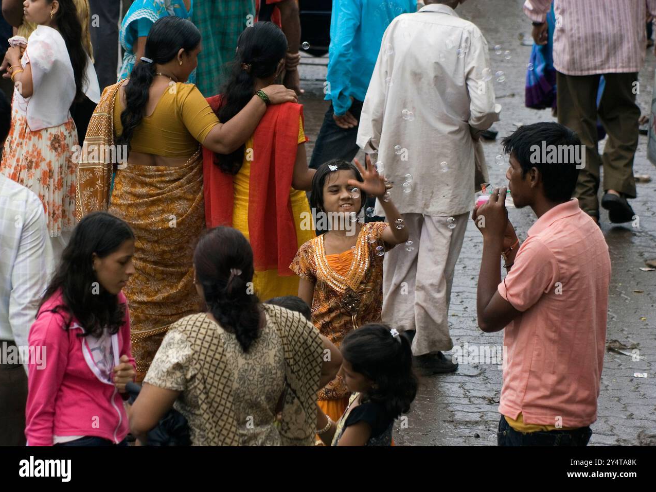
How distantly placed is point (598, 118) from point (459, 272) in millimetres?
2636

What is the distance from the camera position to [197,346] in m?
5.34

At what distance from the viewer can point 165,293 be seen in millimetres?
9320

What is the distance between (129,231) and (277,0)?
672 cm

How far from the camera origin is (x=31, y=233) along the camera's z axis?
650 centimetres

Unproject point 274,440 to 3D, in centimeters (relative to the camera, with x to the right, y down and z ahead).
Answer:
(-17, 60, 571)

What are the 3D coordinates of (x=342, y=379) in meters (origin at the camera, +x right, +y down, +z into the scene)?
(0.06, 0.57, 7.90)

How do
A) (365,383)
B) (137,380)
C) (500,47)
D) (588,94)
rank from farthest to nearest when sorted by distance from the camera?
(500,47) → (588,94) → (137,380) → (365,383)

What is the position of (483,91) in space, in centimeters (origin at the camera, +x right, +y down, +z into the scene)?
(81, -81, 966)

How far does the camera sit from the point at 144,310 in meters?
9.37

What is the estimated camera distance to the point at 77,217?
962cm

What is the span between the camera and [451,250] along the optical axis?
1034 cm

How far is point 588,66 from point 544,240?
24.5 feet

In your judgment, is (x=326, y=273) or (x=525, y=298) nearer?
(x=525, y=298)

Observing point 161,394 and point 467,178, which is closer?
point 161,394

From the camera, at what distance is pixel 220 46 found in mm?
11641

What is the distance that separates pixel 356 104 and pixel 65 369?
6.55 meters

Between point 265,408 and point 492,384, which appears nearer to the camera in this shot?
point 265,408

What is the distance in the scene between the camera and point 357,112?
12289 millimetres

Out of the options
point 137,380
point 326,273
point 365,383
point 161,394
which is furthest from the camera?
point 137,380

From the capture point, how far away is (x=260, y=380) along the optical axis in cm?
552

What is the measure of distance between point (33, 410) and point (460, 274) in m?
7.41

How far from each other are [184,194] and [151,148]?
0.29 metres
